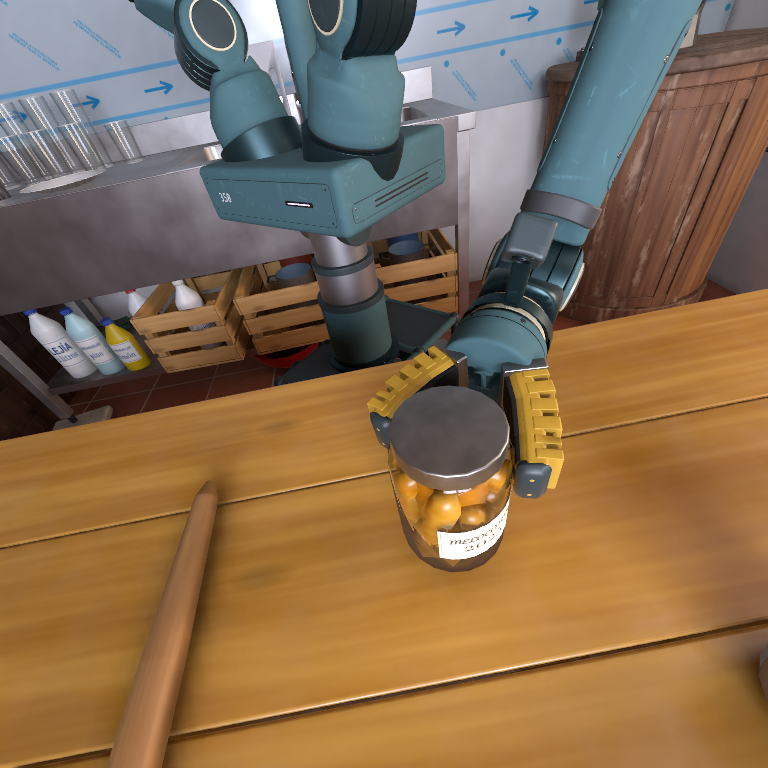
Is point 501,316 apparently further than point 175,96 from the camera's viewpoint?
No

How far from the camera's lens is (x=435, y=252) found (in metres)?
1.711

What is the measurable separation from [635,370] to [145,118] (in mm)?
2016

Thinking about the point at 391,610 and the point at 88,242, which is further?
the point at 88,242

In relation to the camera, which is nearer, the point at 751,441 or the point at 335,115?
the point at 751,441

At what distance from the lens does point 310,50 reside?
1.930ft

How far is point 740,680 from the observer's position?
0.211 metres

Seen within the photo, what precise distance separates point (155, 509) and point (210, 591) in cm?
11.7

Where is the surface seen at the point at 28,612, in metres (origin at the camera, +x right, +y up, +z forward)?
(-0.296, -0.190, 0.302)

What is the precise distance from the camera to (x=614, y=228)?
4.790ft

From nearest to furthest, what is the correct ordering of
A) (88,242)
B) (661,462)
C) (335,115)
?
(661,462)
(335,115)
(88,242)

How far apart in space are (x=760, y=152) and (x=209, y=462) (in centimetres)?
200.1

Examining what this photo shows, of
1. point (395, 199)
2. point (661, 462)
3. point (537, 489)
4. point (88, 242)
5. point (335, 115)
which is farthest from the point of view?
point (88, 242)

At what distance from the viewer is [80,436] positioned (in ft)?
1.503

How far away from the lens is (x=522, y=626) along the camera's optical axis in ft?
0.804

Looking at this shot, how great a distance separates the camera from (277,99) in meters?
0.674

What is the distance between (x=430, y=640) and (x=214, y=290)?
216.2 centimetres

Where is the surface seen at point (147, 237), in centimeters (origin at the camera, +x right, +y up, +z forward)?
(-79.0, 48.9, 121.3)

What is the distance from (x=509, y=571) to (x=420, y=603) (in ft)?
0.231

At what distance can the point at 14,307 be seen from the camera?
130.8cm

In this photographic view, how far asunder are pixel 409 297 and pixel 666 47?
1.250 meters

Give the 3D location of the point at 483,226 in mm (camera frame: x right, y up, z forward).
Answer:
(547, 866, 1997)

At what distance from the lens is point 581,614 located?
245mm
